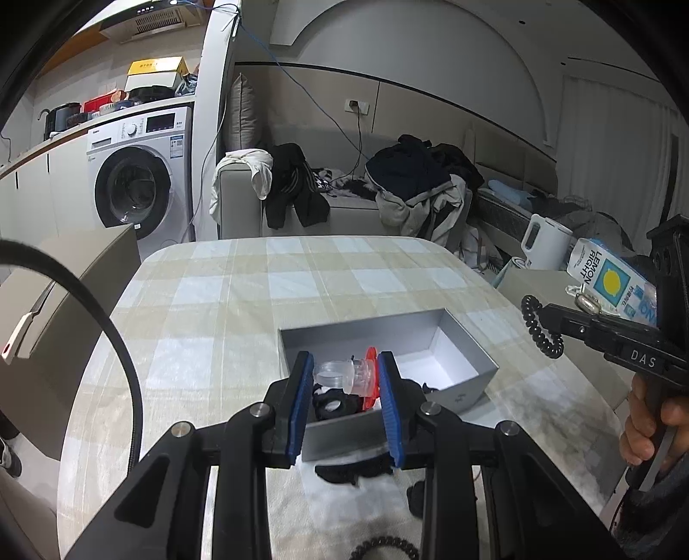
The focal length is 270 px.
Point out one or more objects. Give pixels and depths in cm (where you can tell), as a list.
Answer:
- checked tabletop (241, 310): 33.7 cm
- open grey rectangular cardboard box (467, 344): 25.3 cm
- clear-and-red ring (346, 374)

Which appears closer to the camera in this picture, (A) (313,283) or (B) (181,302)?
(B) (181,302)

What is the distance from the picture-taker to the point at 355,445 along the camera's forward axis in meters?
0.19

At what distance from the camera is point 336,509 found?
15.2cm

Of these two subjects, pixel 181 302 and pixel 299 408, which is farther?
pixel 181 302

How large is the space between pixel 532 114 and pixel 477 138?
44.40 inches

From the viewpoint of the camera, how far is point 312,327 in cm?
23.4

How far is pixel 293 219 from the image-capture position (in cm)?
111.6

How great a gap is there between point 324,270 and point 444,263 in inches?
10.77

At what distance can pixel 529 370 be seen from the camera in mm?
297

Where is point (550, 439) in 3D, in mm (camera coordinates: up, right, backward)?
(-167, 237, -200)

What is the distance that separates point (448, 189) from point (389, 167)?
344 mm

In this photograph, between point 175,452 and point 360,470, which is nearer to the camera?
point 175,452

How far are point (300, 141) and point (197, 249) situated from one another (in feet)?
4.33

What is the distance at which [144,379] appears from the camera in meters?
0.21

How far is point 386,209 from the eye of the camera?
48.30 inches

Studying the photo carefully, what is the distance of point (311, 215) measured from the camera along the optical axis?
113.1 centimetres

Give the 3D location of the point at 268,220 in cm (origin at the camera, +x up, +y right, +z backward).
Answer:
(31.3, -32.2, -107.1)
